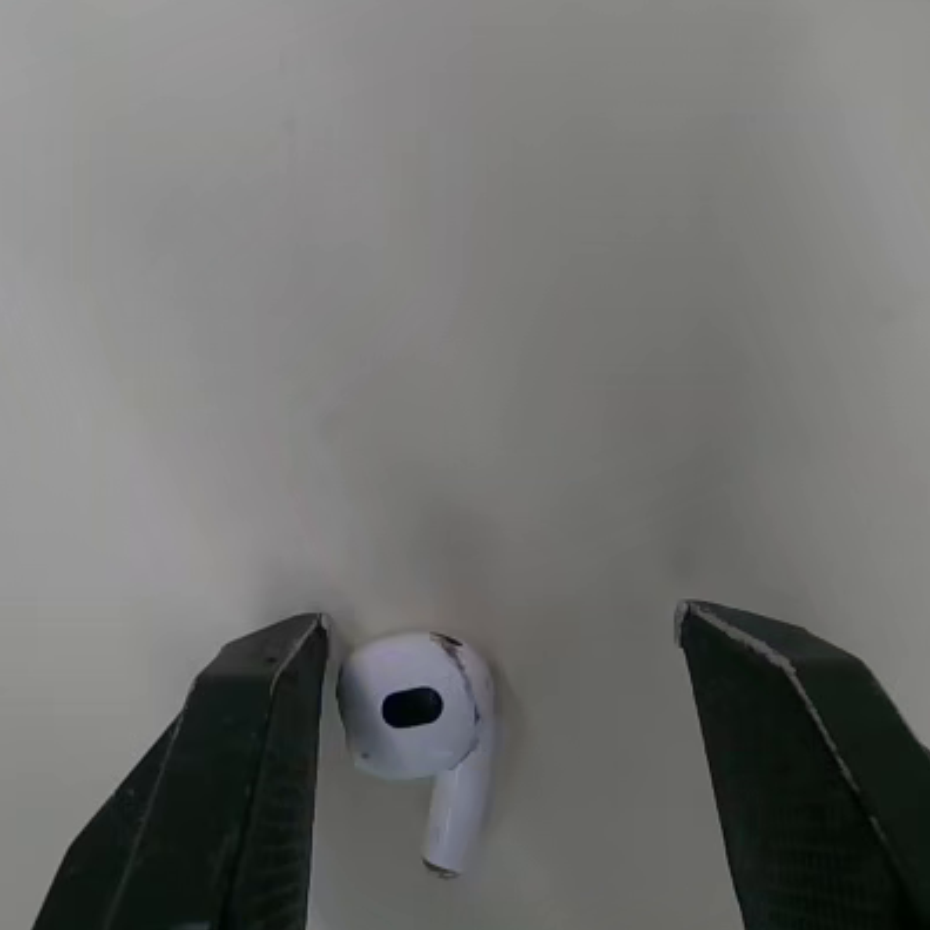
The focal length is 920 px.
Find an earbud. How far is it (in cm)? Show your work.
Position in the image: (416, 698)
Edge pixels: (353, 755), (492, 755)
Apparent size = 492 - 353 = 139 px
Physical size: about 1.6 cm
Depth = focal length * physical size / apparent size = 920 * 1.6 / 139 = 10.6 cm
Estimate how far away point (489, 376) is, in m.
0.10
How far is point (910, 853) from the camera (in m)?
0.06
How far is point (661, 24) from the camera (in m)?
0.09
